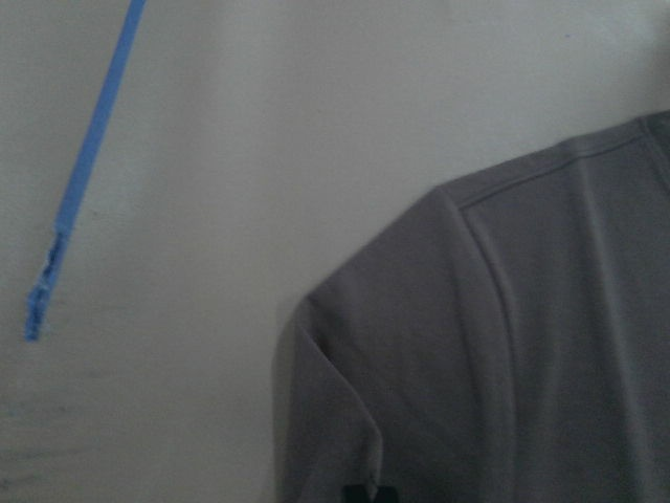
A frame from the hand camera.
| camera range to pixel 475,21 | 32.0 centimetres. |
| lens-to-pixel 506,479 distance | 20.1 centimetres. |
| camera depth of pixel 418,70 | 29.8 centimetres. |
| sensor-to-pixel 512,322 distance | 23.0 centimetres. |
| nearest to cam (pixel 628,249|pixel 381,385) | Pixel 381,385. |
| true distance pixel 628,249 to pixel 418,70 | 15.7 centimetres. |
| pixel 590,284 z distance from camera | 24.1 centimetres. |
